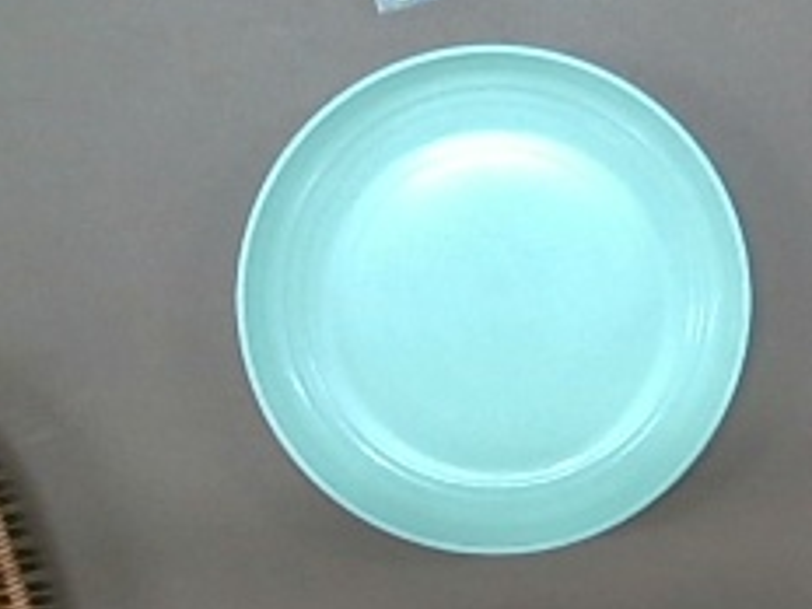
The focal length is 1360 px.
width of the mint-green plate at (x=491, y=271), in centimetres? 19.6
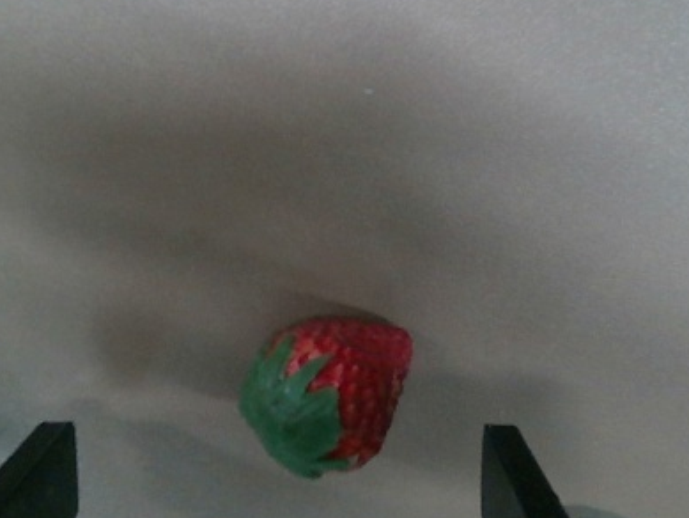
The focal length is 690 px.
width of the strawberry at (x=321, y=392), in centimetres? 3.0
